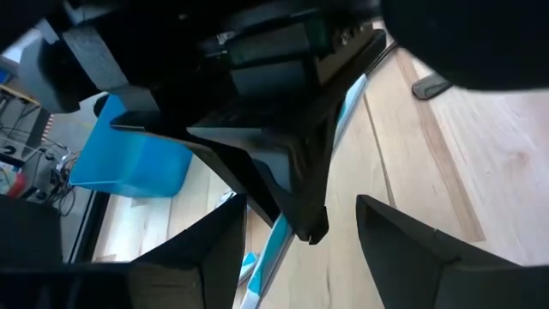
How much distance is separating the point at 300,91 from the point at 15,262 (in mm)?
2380

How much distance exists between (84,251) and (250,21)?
1.282ft

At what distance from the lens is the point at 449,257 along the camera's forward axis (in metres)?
0.060

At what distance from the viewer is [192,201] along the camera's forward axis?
11.69 inches

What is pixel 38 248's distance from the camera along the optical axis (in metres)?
1.860

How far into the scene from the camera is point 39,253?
1.845 metres

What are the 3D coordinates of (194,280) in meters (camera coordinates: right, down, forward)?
(-0.016, 0.024, 0.055)

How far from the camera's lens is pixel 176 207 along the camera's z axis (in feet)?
1.005

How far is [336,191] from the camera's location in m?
0.220

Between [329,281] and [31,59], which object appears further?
[329,281]

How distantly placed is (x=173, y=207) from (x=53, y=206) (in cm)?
259.8

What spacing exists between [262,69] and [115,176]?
0.362 metres

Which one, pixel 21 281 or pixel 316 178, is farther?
pixel 316 178

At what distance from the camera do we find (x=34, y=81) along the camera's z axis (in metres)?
0.099

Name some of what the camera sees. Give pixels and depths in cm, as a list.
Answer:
- striped handle [276,245]: 10.8 cm

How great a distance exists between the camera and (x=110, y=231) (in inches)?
13.71

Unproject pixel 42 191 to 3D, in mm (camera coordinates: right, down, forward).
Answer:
(-2118, 314, 2482)

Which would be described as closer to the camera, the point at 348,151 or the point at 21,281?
the point at 21,281
